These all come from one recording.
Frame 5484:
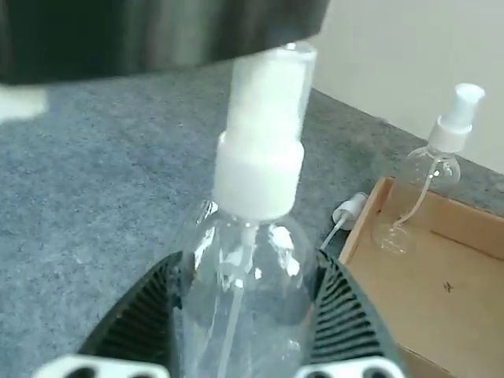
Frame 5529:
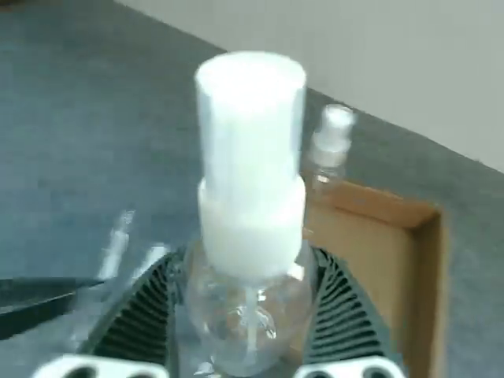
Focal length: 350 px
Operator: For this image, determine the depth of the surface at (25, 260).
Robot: approximately 31.3 cm
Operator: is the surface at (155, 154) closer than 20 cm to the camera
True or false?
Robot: false
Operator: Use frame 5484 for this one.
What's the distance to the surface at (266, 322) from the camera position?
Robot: approximately 10.8 cm
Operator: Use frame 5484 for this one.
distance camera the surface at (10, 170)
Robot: approximately 35.8 cm
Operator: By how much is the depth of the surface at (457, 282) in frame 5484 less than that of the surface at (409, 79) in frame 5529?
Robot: 10.1 cm
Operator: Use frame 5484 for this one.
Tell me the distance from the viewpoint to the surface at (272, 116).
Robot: approximately 8.6 cm
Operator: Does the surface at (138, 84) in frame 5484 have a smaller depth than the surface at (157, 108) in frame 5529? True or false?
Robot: false
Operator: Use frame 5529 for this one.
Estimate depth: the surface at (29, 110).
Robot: approximately 42.3 cm
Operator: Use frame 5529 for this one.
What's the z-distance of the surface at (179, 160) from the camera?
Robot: approximately 38.7 cm
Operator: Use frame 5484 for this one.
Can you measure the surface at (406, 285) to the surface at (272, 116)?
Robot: approximately 24.8 cm
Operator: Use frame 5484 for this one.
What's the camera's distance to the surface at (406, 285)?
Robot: approximately 28.5 cm
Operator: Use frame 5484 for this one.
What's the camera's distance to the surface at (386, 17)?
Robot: approximately 42.6 cm
